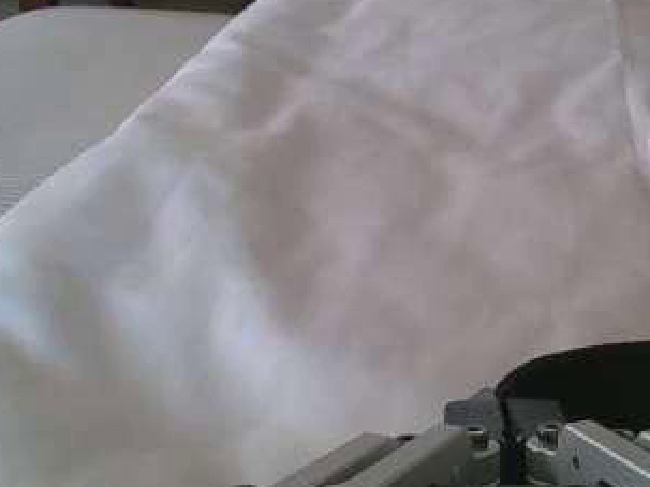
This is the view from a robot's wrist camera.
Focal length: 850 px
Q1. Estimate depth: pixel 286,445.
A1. About 0.250 metres.

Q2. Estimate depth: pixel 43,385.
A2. About 0.272 metres.

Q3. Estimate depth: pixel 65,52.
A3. About 1.119 metres.

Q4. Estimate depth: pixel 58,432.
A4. About 0.254 metres.

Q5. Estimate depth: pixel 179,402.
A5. About 0.269 metres.

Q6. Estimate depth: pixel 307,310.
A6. About 0.297 metres.

